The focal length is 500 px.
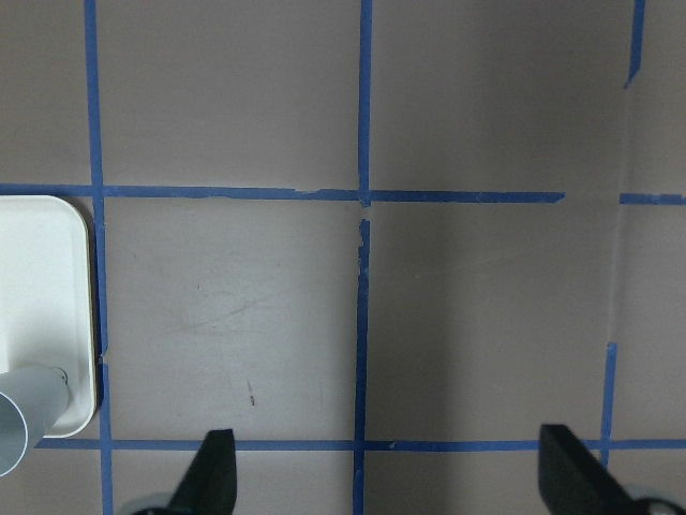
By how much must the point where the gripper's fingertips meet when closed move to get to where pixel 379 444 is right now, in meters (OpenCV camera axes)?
(0.020, 0.121, 0.318)

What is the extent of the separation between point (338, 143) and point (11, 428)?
0.374m

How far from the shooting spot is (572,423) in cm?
48.2

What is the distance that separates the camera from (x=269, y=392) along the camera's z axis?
46.9 cm

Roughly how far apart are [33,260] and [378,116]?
0.335m

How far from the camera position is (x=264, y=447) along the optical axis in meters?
0.476

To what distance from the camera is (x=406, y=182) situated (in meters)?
0.451

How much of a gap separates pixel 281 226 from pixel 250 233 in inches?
1.13

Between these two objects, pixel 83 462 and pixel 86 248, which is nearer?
pixel 86 248

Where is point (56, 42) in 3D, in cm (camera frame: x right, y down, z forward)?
(-25.0, -18.7, 42.7)

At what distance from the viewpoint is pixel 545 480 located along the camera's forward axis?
14.1 centimetres

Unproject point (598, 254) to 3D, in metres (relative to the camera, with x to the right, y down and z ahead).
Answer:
(0.236, -0.004, 0.464)

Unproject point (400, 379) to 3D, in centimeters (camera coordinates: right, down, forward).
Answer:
(5.2, 11.4, 47.2)

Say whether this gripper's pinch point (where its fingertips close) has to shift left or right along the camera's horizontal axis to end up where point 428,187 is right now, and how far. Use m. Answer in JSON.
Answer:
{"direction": "right", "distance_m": 0.062}

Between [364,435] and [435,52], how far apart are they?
35.8 centimetres

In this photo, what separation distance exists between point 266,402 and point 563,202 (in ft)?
1.094

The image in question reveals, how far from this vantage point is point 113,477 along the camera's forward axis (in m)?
0.475

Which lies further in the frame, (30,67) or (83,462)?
(83,462)

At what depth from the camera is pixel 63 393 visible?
17.60 inches

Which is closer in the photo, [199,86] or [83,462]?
[199,86]

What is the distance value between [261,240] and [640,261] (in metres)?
0.355

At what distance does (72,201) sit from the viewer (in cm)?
44.4

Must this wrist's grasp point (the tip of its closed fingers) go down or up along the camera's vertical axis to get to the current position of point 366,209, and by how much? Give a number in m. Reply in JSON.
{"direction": "up", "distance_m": 0.103}

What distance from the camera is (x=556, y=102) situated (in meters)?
0.447

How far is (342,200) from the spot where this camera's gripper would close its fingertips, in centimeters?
31.1
